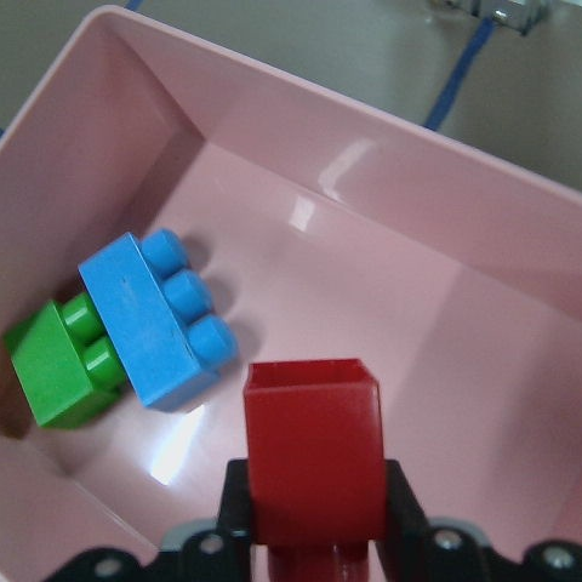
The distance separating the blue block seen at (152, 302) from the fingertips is 0.184 metres.
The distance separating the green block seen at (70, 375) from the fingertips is 0.200 metres.
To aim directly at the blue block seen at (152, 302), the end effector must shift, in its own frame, up.
